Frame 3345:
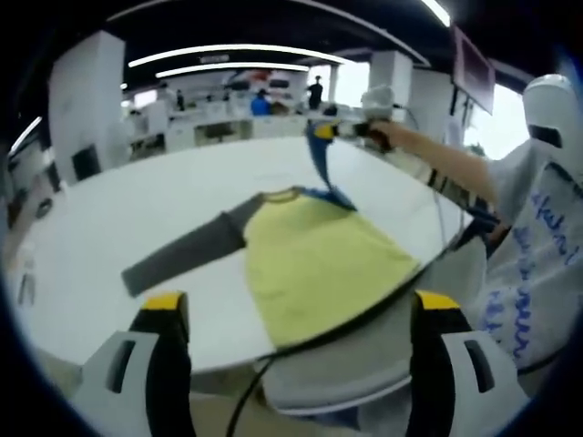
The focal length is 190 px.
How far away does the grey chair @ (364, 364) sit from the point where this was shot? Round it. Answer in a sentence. It's 22 centimetres away.
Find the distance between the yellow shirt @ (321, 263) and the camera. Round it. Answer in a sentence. It's 39 centimetres away.
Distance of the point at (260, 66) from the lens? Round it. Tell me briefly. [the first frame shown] 526 centimetres, roughly.
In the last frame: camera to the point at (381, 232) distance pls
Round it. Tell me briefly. Somewhere near 49 centimetres.
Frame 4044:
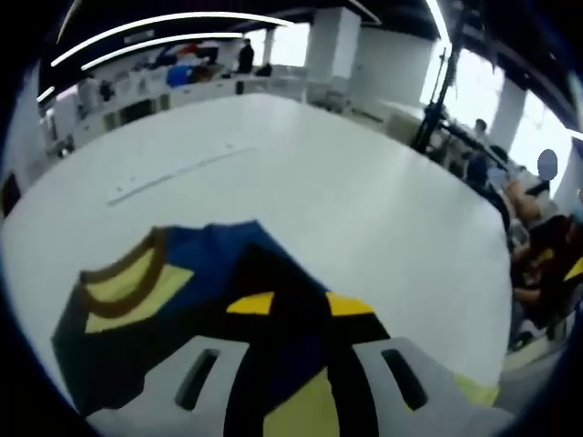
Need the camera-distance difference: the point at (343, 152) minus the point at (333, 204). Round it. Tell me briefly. by 13 centimetres
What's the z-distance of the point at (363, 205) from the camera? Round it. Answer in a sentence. I'd say 27 centimetres.
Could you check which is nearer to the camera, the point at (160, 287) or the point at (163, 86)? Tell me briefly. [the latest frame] Looks like the point at (160, 287).
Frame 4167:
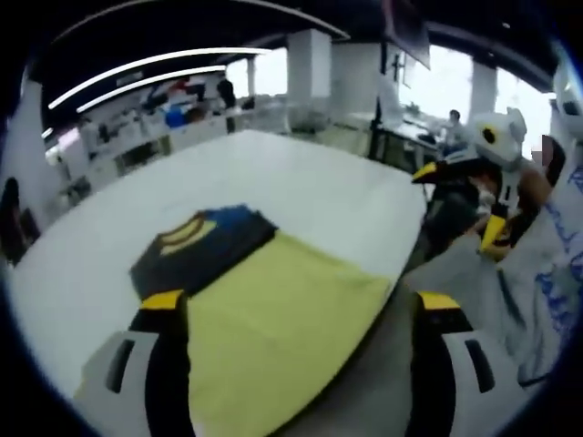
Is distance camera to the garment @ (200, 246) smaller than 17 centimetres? No
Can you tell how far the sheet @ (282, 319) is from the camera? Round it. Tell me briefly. Roughly 25 centimetres from the viewpoint.
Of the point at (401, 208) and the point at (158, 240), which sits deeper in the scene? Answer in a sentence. I think the point at (401, 208).
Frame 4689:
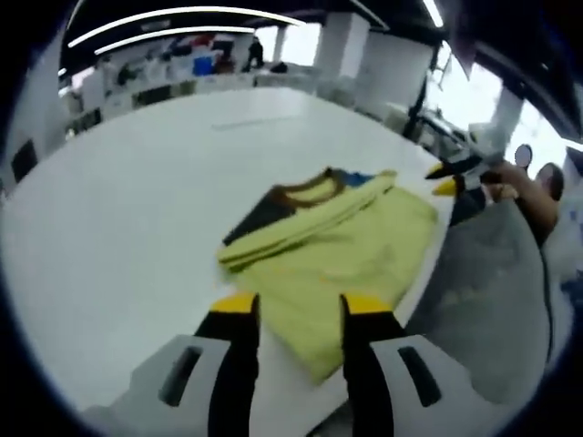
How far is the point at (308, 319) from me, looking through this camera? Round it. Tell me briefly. Around 17 centimetres.
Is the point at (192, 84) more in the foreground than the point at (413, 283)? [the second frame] No
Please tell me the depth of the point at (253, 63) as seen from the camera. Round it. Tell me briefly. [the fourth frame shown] Looks like 204 centimetres.
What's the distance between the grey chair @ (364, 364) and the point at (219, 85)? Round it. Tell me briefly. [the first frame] Around 733 centimetres, point to point.
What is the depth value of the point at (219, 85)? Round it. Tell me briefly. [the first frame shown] 517 centimetres, roughly.
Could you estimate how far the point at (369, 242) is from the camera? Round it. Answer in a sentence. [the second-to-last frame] The depth is 38 centimetres.
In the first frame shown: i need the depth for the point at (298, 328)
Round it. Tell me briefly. 27 centimetres or so.
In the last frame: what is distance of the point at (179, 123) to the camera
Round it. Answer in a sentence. Its depth is about 47 centimetres.
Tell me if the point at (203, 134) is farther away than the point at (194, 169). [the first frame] Yes
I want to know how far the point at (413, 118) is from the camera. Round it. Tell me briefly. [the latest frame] Estimated at 83 centimetres.
